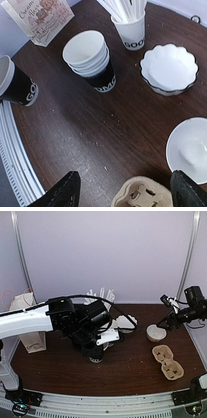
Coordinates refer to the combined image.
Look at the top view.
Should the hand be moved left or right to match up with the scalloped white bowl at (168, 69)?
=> right
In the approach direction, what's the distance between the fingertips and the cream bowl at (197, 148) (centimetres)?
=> 14.1
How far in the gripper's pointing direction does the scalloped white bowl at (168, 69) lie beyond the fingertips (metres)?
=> 0.295
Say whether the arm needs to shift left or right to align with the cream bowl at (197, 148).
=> right
